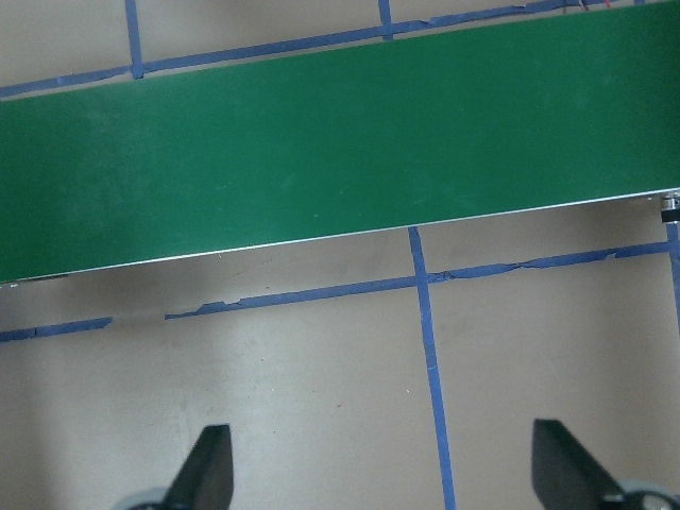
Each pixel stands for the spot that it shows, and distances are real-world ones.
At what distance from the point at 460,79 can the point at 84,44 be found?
364mm

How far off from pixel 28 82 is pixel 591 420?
2.101 ft

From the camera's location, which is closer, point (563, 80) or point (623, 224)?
point (563, 80)

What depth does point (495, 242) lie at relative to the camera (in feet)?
1.541

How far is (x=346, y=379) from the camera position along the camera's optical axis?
47.7 centimetres

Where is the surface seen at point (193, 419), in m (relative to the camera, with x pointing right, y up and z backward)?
(-0.148, -0.162, -0.483)

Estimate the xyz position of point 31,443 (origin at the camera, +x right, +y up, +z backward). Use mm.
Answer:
(-313, -190, -488)

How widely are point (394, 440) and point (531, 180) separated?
273 mm

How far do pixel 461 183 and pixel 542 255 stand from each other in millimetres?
132

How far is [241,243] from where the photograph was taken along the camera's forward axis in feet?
1.321

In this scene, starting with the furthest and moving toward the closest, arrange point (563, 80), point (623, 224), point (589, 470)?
point (623, 224)
point (563, 80)
point (589, 470)

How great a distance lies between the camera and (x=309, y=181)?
0.402 m

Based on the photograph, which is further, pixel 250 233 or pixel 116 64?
pixel 116 64

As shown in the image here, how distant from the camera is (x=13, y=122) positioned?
0.412 meters

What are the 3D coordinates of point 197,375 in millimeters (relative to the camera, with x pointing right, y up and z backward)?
(-144, -119, -482)

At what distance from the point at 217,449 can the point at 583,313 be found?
1.402 feet

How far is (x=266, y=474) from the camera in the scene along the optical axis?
0.482 m

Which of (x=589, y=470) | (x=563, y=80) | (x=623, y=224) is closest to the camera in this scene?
(x=589, y=470)

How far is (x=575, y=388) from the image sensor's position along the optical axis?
470 mm

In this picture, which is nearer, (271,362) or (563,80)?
(563,80)

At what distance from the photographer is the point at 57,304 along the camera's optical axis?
0.485 meters

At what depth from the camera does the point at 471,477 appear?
475 mm

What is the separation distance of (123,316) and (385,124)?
1.021 ft
